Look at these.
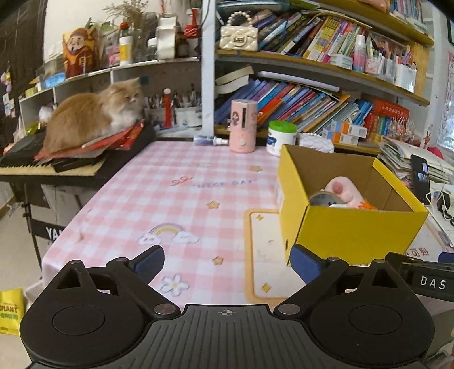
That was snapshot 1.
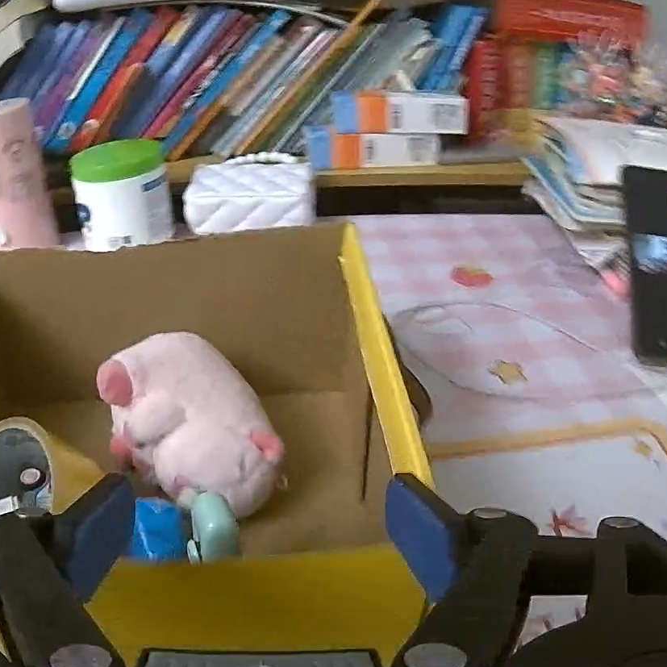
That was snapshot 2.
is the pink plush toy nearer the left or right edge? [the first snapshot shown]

right

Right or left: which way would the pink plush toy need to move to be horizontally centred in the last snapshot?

right

